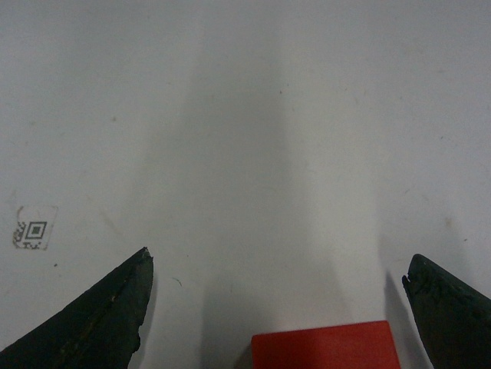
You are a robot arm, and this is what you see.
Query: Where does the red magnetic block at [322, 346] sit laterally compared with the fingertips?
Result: 10 millimetres right
